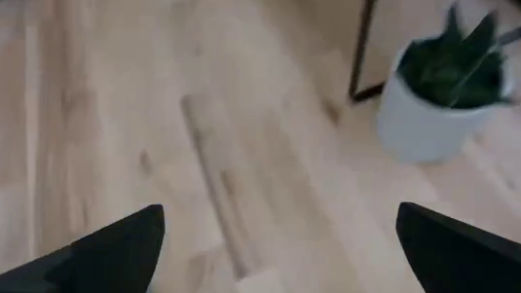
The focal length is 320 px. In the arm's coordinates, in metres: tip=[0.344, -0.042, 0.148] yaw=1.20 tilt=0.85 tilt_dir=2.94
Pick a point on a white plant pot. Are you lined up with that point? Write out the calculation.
White plant pot: pixel (438, 100)
Where the gripper would land if lowered vertically: (300, 275)
Gap right in the image ~ 0.098 m
Gap up in the image ~ 0.095 m
Image right, in the arm's axes = (cos(yaw), sin(yaw)) = (cos(1.20), sin(1.20)) = (0.362, 0.932)
Image up, in the arm's axes = (-sin(yaw), cos(yaw)) = (-0.932, 0.362)
Move = gap right * image right + gap up * image up = 0.098 * (0.362, 0.932) + 0.095 * (-0.932, 0.362) = (-0.053, 0.126) m
Target = tip + move = (0.344, -0.042) + (-0.053, 0.126) = (0.291, 0.084) m
Distance to move = sqrt((-0.053)**2 + 0.126**2) = 0.137 m
Lined up (within 0.02 m)? 0.137 >= 0.02, so no
